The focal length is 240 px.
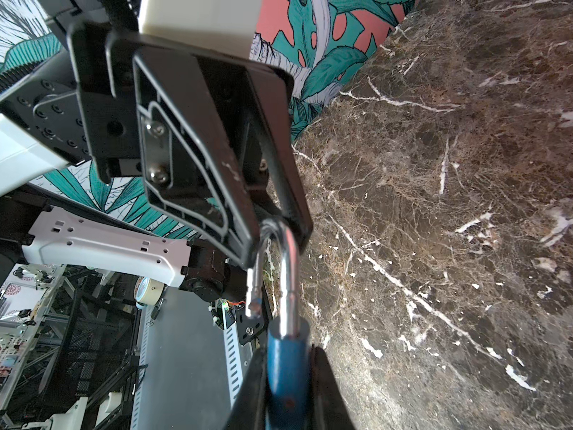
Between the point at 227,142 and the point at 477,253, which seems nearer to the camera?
the point at 227,142

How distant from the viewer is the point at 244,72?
108 mm

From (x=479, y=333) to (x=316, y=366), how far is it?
10.11 inches

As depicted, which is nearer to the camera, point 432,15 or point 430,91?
point 430,91

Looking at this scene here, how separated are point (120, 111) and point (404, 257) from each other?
32.8 cm

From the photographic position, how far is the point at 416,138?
0.39 metres

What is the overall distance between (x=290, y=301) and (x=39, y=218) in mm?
405

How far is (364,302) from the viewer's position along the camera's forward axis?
329 millimetres

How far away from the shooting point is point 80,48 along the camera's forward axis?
0.09 meters

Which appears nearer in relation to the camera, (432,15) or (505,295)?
(505,295)

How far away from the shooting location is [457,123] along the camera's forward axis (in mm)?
351

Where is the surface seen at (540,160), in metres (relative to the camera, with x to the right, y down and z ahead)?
(0.279, -0.056, 0.268)

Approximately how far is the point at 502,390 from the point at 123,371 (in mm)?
862

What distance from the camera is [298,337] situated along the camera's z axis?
73 mm

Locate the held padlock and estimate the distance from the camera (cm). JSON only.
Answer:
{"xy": [285, 349], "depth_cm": 7.0}

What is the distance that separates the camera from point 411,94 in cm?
43.0

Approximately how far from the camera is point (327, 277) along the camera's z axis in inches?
15.18

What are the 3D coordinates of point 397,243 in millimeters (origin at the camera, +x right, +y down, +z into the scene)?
(154, 38, 334)
